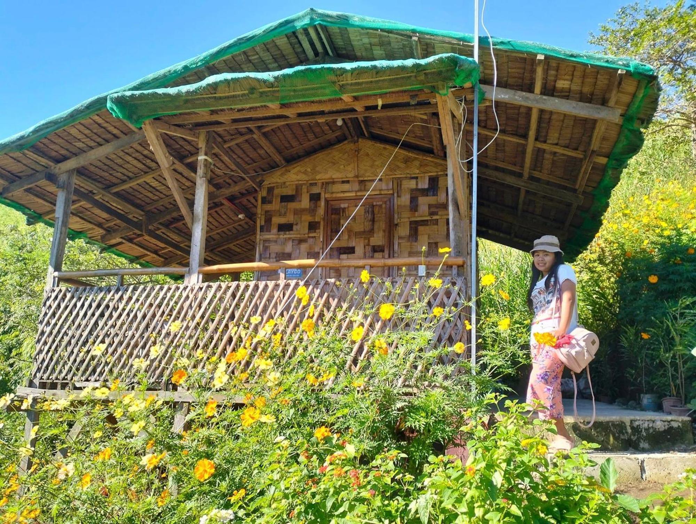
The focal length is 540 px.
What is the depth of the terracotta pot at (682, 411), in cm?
491.4
